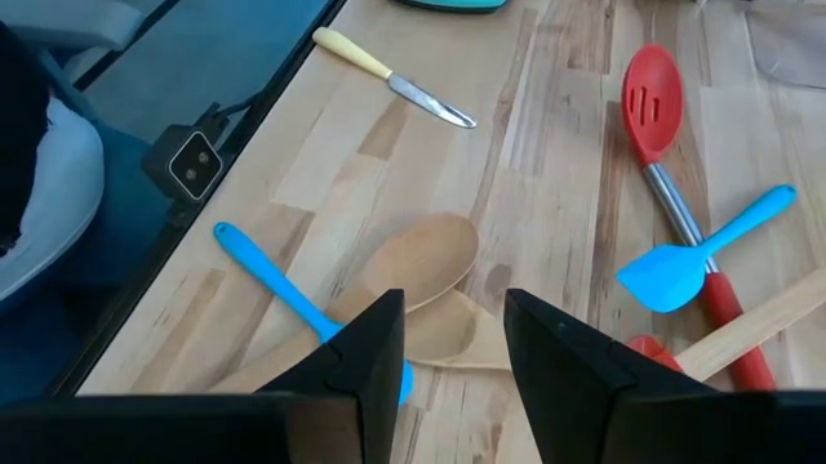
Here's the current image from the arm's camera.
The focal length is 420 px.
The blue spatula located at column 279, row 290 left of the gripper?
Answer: Yes.
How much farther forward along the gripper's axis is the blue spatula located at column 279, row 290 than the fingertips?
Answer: 166 millimeters.
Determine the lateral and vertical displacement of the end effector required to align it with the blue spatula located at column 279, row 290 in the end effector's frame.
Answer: 112 millimeters left and 87 millimeters down.
